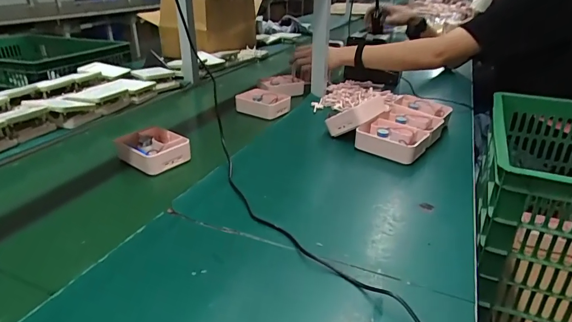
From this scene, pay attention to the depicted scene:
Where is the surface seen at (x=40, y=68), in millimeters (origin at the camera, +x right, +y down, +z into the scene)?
(-827, -311, 1298)

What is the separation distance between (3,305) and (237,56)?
128.5 cm

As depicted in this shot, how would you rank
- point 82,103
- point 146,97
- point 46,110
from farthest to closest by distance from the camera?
point 146,97
point 82,103
point 46,110

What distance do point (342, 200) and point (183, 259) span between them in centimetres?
32.7

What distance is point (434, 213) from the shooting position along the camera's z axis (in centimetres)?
60.3

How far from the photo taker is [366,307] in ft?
1.395

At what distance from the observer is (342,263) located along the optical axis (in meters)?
0.490

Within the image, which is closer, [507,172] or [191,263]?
[191,263]

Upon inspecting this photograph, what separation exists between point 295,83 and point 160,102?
40.6cm

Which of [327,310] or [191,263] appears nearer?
[327,310]

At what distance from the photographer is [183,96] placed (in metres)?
1.216

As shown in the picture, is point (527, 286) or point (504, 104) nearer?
point (527, 286)

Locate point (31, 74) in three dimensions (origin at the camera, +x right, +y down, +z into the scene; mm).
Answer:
(-860, -292, 1303)

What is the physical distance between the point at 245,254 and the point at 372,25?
1002mm

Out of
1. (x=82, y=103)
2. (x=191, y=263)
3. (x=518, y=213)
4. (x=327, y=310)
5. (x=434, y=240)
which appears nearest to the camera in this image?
(x=327, y=310)

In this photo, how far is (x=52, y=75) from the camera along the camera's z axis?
130.9 centimetres

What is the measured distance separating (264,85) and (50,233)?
0.715 metres

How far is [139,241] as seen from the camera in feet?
1.742

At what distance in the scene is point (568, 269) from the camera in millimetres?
620

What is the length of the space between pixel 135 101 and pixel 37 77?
502 mm

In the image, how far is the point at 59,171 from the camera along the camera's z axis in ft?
2.852

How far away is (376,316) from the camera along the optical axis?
415 millimetres

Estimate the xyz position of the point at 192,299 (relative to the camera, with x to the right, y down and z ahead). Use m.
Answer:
(-0.106, 0.156, 0.436)
